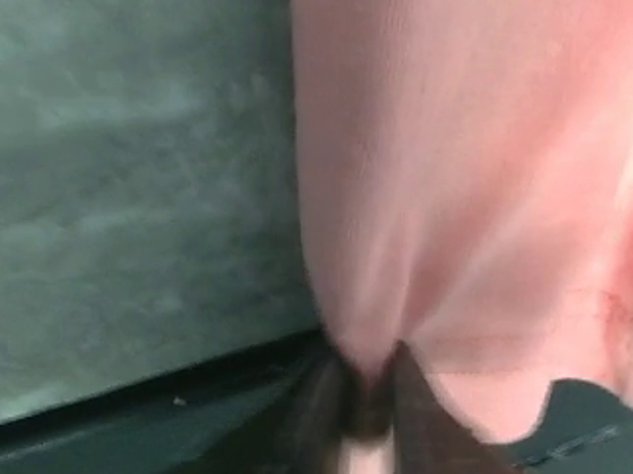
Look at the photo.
Query: Report the depth value at the spot at x=576, y=168.
Result: Approx. 13.8 centimetres.
Query: What is the depth value of the spot at x=329, y=425?
Result: Approx. 9.8 centimetres.
Query: How much distance separates the camera from the spot at x=189, y=30?
Result: Approx. 10.5 centimetres.
